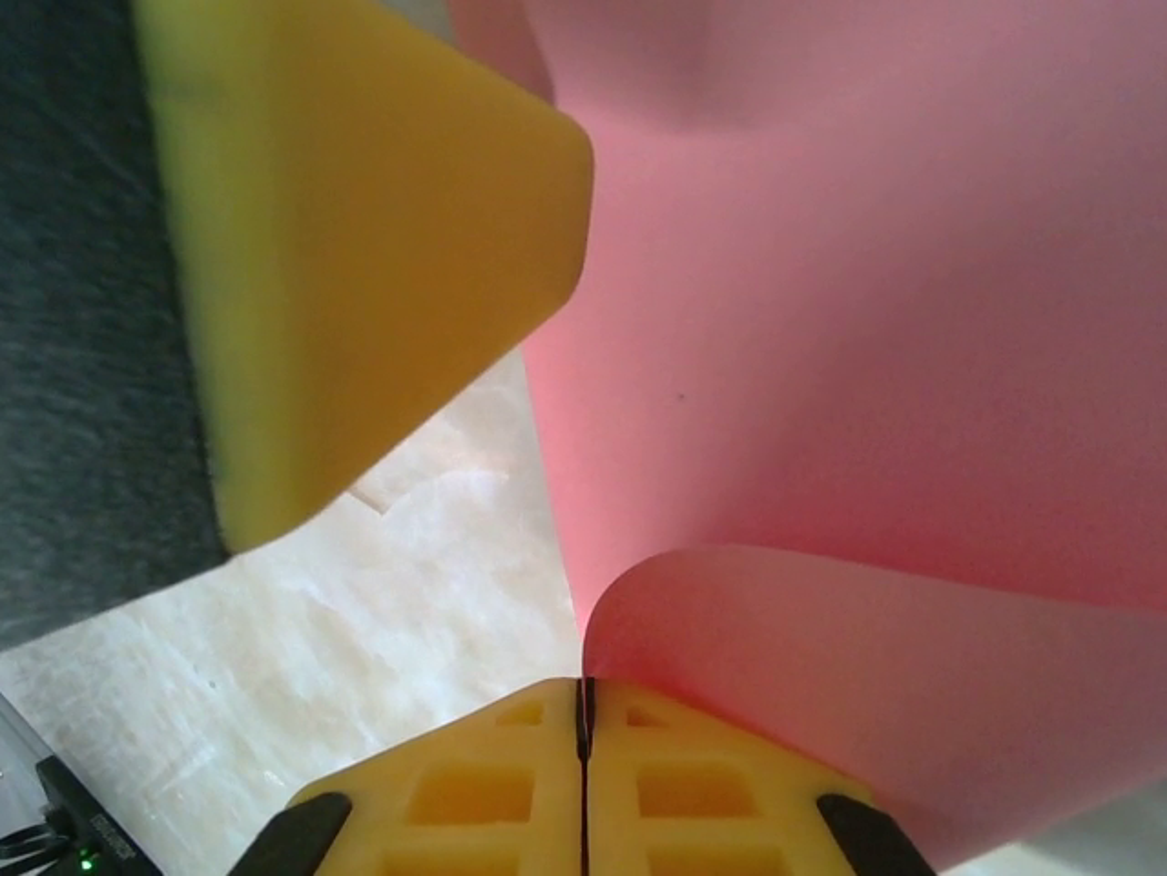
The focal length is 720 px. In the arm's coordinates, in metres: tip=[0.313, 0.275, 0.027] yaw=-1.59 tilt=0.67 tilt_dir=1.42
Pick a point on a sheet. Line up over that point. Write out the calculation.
Sheet: at (876, 329)
Going straight down, the gripper lands at: (632, 676)
Offset right in the picture ≈ 0.025 m
Offset up in the picture ≈ 0.050 m
Picture right, in the arm's axes = (cos(yaw), sin(yaw)) = (cos(-1.59), sin(-1.59)) = (-0.019, -1.000)
Picture up, in the arm's axes = (-sin(yaw), cos(yaw)) = (1.000, -0.019)
Move = offset right × picture right + offset up × picture up = 0.025 × (-0.019, -1.000) + 0.050 × (1.000, -0.019) = (0.050, -0.026) m
Goal = tip + move = (0.313, 0.275) + (0.050, -0.026) = (0.363, 0.249) m
Distance to move = √(0.050² + (-0.026)²) = 0.056 m
Lined up before the move (within 0.02 m)? 0.056 ≥ 0.02, so no
